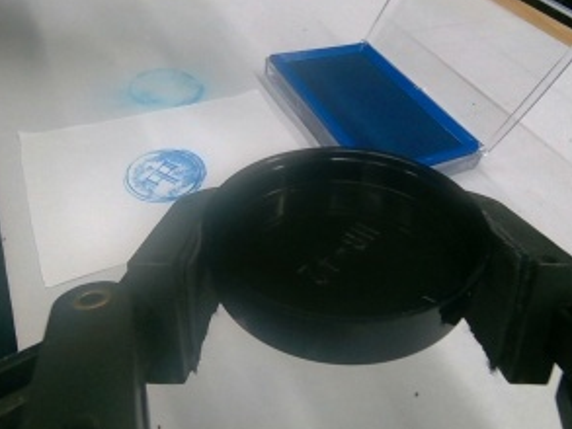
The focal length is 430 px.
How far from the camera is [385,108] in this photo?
27.4 centimetres

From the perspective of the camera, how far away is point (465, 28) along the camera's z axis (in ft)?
0.899

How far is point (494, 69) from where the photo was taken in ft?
0.857

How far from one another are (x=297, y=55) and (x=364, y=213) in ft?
0.694

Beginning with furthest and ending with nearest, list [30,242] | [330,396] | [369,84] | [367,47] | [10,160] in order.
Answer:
[367,47] → [369,84] → [10,160] → [30,242] → [330,396]

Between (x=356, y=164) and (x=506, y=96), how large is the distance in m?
0.182

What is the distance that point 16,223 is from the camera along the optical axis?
0.203 meters

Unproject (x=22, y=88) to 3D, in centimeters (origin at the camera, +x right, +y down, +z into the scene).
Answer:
(-16.6, -8.0, 27.0)

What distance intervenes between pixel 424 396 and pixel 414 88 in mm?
205

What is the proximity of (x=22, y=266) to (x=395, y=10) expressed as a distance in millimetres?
290

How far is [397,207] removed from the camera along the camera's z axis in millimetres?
124

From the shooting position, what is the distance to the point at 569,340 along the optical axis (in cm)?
7.0

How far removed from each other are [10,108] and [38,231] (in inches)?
4.03

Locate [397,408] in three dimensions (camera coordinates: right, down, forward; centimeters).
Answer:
(4.3, 7.5, 16.3)

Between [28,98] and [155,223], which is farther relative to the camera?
[28,98]

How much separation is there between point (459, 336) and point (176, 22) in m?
0.314

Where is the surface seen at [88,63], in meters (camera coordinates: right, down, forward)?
(-0.137, -0.105, 0.296)

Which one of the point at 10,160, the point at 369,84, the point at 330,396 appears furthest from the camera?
the point at 369,84

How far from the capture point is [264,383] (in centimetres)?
16.5

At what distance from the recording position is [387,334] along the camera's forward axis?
74 millimetres

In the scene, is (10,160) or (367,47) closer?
(10,160)

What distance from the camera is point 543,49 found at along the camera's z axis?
9.19 inches

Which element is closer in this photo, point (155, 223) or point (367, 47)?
point (155, 223)
